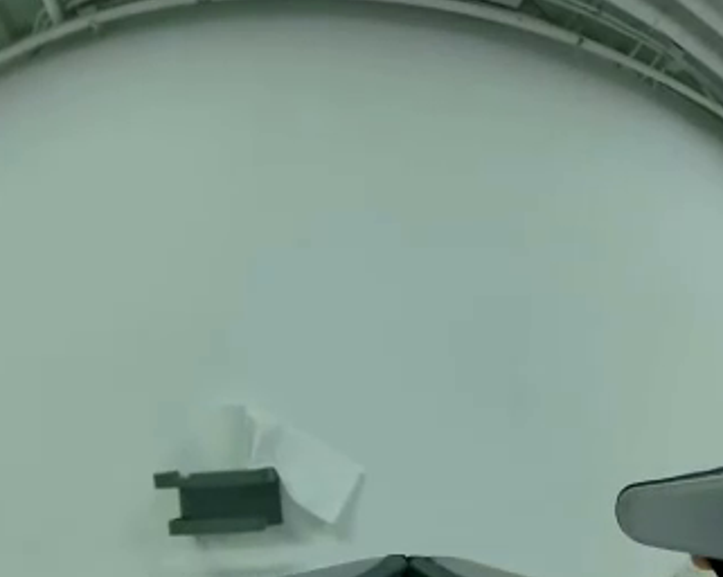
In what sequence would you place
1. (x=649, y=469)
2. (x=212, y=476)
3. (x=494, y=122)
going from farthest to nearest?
(x=494, y=122) > (x=649, y=469) > (x=212, y=476)

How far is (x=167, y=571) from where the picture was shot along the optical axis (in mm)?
400

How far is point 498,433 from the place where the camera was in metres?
0.550

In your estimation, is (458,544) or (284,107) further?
(284,107)

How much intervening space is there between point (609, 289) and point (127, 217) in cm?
110.6

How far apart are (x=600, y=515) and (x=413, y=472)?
42.5cm

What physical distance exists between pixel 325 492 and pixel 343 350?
0.244m

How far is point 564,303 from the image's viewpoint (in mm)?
694

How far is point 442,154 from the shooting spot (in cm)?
84.0

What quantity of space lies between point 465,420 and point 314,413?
27.0 centimetres

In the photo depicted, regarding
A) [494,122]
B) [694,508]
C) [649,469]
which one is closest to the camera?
[694,508]

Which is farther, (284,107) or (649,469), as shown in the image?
(284,107)

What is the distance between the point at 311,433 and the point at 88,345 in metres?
0.455

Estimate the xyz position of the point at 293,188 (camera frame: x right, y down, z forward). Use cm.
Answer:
(-14.2, -21.3, 74.3)

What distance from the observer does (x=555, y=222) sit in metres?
0.799

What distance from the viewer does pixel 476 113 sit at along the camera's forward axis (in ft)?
3.079

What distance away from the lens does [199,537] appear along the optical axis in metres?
0.433

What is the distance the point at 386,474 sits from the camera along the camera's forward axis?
1.654ft

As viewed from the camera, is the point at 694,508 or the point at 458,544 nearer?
the point at 694,508

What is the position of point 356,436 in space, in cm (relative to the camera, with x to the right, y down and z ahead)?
(-1.1, 24.3, 53.0)

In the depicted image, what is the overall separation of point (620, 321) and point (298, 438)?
77.7 cm

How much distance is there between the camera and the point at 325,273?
25.97 inches

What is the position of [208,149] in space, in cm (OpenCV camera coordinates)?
(-34.6, -32.7, 77.7)
